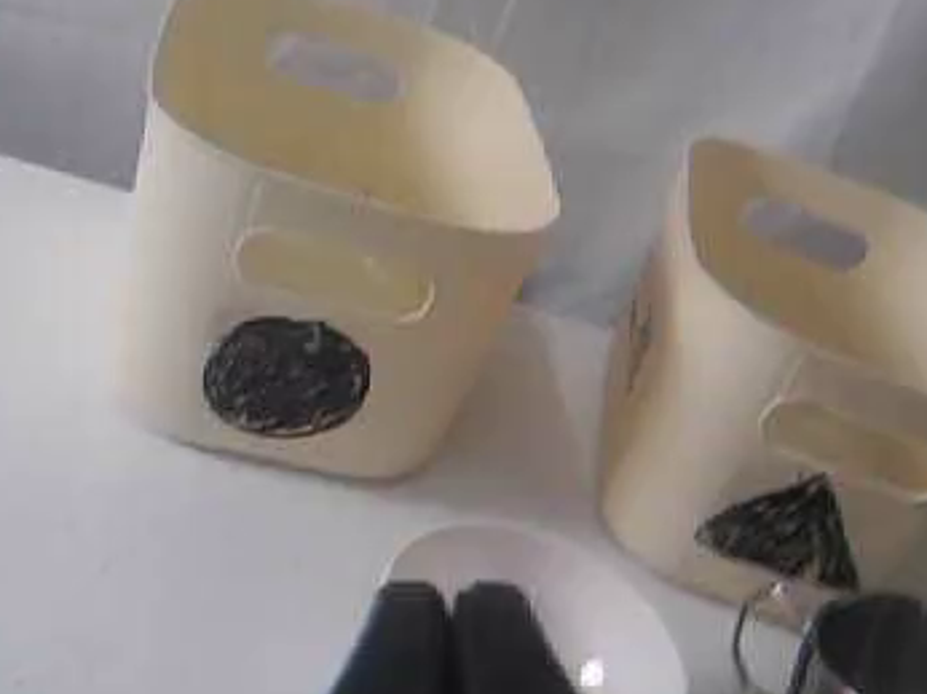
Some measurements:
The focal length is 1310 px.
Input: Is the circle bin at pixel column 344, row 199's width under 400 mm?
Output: Yes
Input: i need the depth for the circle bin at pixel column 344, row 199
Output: 495 mm.
